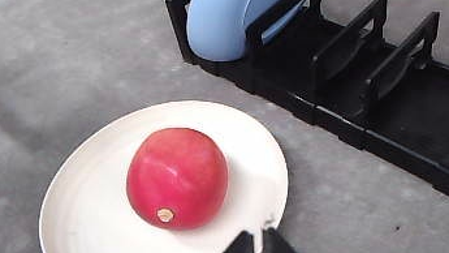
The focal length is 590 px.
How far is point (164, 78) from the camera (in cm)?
61.3
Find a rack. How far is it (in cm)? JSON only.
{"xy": [422, 114], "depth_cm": 51.4}
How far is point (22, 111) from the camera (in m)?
0.610
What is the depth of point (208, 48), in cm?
52.3
